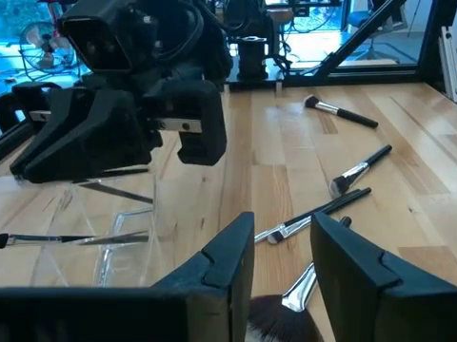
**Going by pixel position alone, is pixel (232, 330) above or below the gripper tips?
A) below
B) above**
A

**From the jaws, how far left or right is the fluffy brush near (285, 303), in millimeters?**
Right: 12mm

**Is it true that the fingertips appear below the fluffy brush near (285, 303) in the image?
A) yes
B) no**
B

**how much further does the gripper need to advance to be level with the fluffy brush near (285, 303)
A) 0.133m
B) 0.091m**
B

